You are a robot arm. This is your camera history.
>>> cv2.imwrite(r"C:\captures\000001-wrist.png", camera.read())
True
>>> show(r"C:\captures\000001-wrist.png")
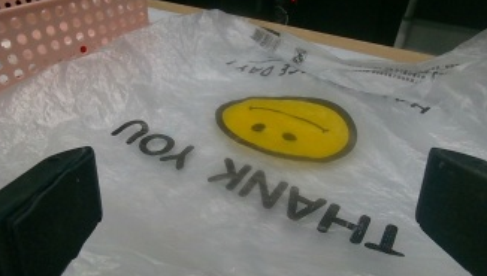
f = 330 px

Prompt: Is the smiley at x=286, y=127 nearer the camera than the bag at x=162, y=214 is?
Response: no

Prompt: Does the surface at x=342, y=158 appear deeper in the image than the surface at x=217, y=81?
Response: no

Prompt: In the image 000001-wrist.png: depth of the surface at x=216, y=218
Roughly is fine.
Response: 20 cm

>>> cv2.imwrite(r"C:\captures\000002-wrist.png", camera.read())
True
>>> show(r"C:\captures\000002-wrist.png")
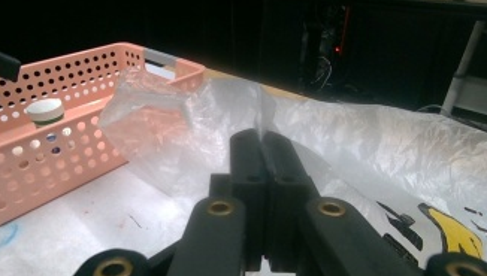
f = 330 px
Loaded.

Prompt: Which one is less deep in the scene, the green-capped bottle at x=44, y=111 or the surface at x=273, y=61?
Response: the green-capped bottle at x=44, y=111

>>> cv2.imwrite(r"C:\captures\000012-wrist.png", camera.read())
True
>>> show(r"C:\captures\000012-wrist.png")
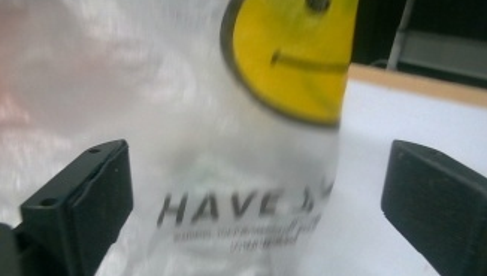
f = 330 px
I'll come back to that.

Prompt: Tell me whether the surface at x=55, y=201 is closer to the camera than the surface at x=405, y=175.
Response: yes

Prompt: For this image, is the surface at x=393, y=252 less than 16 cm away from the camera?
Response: no

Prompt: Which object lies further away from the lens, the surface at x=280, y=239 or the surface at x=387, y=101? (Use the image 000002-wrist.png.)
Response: the surface at x=387, y=101

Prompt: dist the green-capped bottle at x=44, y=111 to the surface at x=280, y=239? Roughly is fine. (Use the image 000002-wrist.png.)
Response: 40 cm

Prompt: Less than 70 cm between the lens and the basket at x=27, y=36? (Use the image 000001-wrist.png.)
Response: yes

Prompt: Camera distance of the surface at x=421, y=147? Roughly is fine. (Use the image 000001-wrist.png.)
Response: 25 cm

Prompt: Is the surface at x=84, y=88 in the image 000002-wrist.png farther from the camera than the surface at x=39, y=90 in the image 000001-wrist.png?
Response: yes

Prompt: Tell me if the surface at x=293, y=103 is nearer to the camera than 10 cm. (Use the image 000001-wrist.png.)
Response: no

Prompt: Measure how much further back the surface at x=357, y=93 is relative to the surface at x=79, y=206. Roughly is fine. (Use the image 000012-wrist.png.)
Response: 29 cm

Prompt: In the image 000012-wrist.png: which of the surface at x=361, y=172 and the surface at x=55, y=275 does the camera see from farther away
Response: the surface at x=361, y=172

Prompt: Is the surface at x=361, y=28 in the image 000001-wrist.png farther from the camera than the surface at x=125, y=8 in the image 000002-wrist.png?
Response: yes

